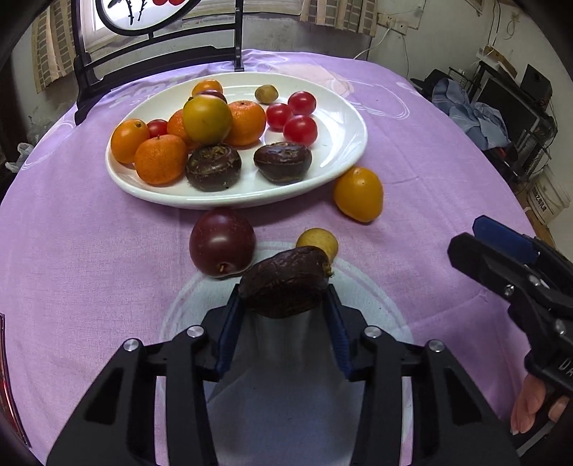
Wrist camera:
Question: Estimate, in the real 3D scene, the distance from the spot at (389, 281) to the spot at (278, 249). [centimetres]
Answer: It comes to 8.0 cm.

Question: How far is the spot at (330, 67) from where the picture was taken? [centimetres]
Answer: Roughly 35.7 cm.

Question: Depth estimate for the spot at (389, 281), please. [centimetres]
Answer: That's 13.8 cm.

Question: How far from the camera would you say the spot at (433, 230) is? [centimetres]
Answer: That's 16.6 cm.

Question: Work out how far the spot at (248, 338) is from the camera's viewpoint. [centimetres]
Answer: It's about 11.3 cm away.

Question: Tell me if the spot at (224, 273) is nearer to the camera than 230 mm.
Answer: Yes

